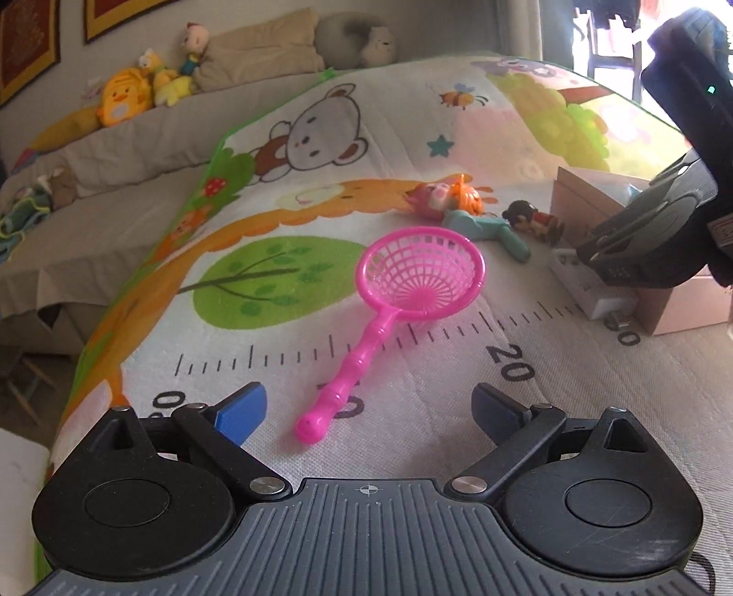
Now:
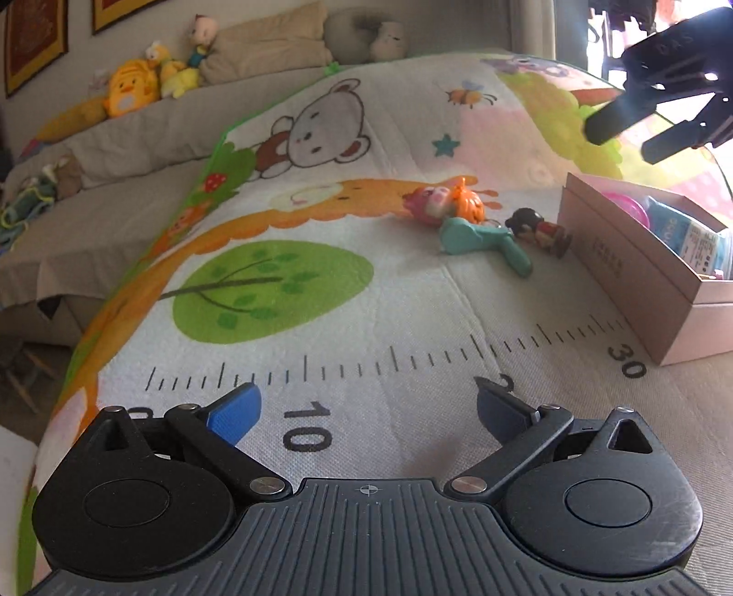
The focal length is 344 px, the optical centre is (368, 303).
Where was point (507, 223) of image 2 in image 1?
[504, 215]
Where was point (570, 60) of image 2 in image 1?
[557, 60]
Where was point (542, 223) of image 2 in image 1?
[536, 213]
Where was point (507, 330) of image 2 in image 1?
[512, 307]
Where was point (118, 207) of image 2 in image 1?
[117, 214]
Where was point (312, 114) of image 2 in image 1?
[309, 119]
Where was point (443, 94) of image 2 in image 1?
[437, 97]
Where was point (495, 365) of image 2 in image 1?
[503, 337]
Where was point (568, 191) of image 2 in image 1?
[559, 184]
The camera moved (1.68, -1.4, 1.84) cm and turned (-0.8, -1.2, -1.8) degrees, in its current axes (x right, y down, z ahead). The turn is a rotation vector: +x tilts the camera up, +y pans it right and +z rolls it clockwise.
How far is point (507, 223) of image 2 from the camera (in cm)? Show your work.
Same point in image 1: (504, 215)
Lens distortion: too large to triangulate
Depth by eye ≈ 30.2 cm
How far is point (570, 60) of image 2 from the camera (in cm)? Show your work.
Same point in image 1: (557, 60)
Lens distortion: too large to triangulate
Depth by eye ≈ 76.7 cm
